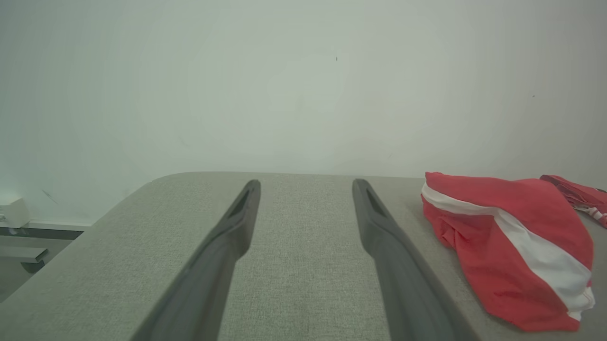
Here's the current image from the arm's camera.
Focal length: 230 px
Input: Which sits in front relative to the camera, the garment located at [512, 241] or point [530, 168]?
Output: the garment located at [512, 241]
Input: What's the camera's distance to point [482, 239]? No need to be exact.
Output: 27 centimetres
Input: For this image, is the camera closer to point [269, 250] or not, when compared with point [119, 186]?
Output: yes
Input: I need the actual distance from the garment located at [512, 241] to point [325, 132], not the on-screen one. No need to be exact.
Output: 48 centimetres
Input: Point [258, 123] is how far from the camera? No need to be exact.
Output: 62 centimetres
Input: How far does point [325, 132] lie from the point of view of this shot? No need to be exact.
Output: 63 centimetres
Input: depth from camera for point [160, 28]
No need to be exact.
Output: 53 centimetres
